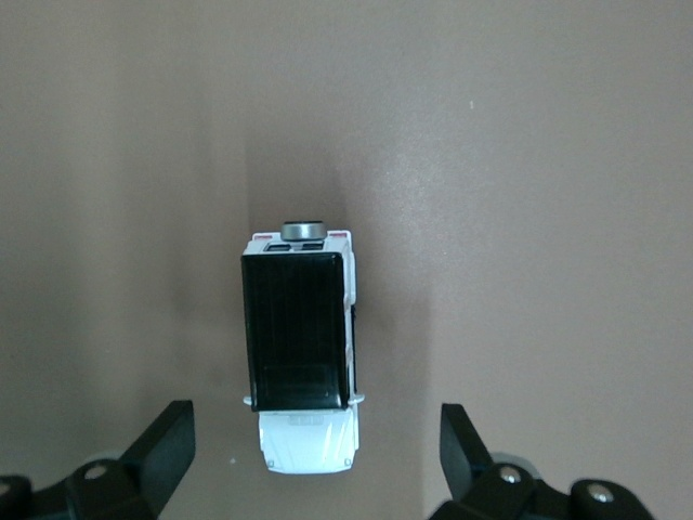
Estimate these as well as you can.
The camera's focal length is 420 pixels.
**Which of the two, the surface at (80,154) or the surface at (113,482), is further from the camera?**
The surface at (80,154) is deeper.

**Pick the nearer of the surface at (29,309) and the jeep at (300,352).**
The jeep at (300,352), I think.

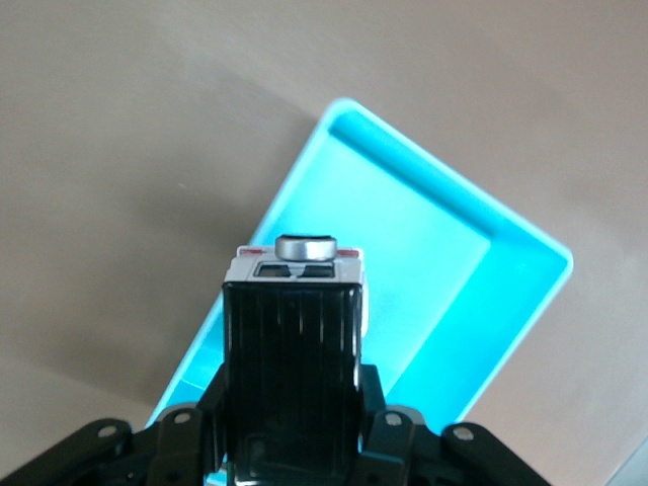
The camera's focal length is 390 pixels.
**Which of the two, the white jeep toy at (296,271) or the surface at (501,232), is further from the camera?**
The surface at (501,232) is deeper.

